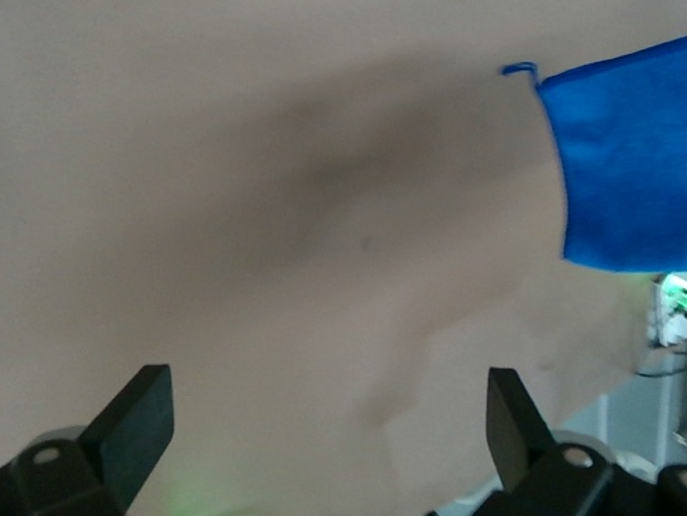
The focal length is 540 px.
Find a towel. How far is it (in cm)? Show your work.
Position in the image: (676, 151)
Endpoints: (667, 42), (667, 271)
Apparent size = 271 - 42 = 229 px
True size: about 18.0 cm
Distance = focal length * true size / apparent size = 540 * 18.0 / 229 = 42.4 cm
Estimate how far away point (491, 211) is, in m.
0.741
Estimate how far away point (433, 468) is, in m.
0.826
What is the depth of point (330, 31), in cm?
55.8
